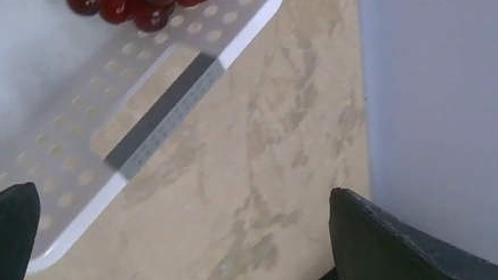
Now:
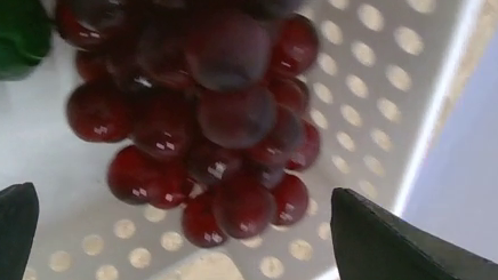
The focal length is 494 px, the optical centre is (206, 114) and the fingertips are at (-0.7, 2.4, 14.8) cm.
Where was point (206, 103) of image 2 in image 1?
out of view
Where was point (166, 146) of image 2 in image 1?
out of view
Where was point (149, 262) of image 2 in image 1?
[133, 72]
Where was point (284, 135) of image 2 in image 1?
out of view
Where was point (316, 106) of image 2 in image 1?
out of view
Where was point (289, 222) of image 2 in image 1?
out of view
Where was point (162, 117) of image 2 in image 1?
out of view
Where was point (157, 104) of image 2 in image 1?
out of view
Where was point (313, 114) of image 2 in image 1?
out of view
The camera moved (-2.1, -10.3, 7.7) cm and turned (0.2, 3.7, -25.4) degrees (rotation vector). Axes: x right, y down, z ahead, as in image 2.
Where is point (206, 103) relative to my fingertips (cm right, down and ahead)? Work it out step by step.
Same point in image 1: out of view, so can't triangulate
Depth by eye ≈ 13.0 cm
Right of the camera = (x - centre x) × depth / focal length = (206 - 206) × 13.0 / 494 = 0.0 cm
Down from the camera = (y - centre y) × depth / focal length = (103 - 114) × 13.0 / 494 = -0.3 cm
From the fingertips = (right, down, depth) - fingertips = (0.0, -0.3, 13.0) - (-0.7, 2.4, 14.8) = (0.7, -2.7, -1.8) cm
Between the fingers? no
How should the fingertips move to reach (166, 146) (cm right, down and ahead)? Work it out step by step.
Same point in image 1: out of view, so can't triangulate
Depth by eye ≈ 15.2 cm
Right of the camera = (x - centre x) × depth / focal length = (166 - 206) × 15.2 / 494 = -1.2 cm
Down from the camera = (y - centre y) × depth / focal length = (146 - 114) × 15.2 / 494 = 1.0 cm
From the fingertips = (right, down, depth) - fingertips = (-1.2, 1.0, 15.2) - (-0.7, 2.4, 14.8) = (-0.5, -1.4, 0.4) cm
Between the fingers? maybe
